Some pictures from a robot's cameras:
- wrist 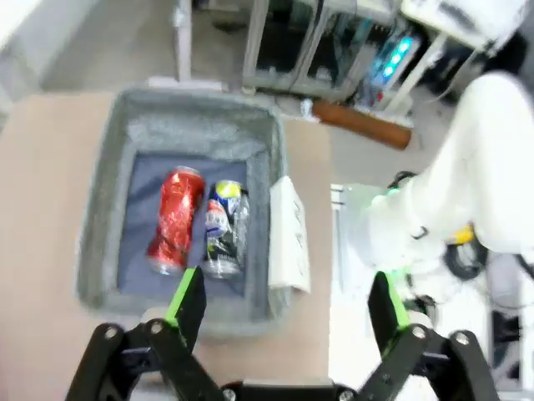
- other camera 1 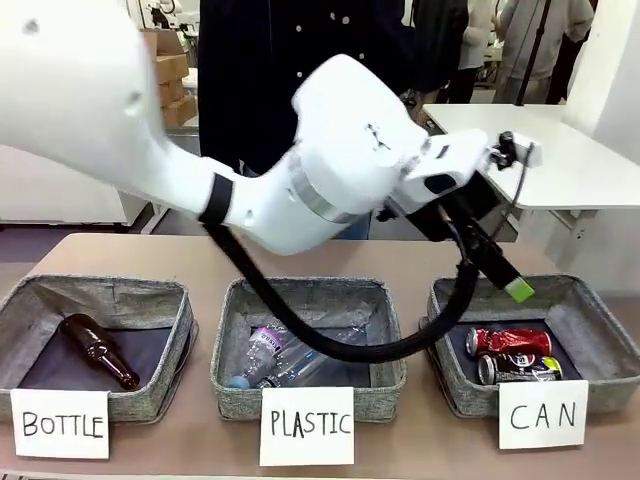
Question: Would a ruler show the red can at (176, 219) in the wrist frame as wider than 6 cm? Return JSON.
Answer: {"estimate": false}

